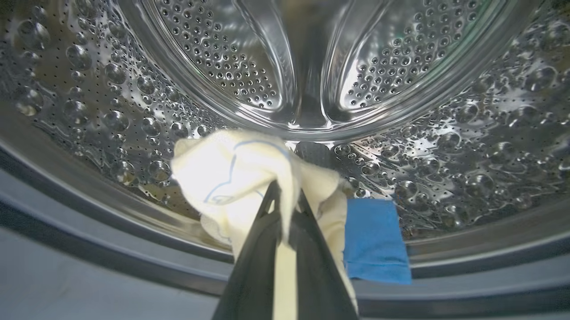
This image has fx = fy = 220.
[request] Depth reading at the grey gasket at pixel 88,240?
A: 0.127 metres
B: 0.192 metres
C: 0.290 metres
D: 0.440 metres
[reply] A
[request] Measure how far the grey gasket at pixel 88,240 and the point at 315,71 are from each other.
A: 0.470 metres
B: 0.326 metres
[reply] B
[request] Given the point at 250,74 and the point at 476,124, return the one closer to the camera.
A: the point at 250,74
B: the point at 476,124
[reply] B
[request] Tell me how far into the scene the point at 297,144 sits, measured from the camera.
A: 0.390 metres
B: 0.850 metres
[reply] A
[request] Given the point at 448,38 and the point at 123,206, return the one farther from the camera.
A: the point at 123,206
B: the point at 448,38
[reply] B
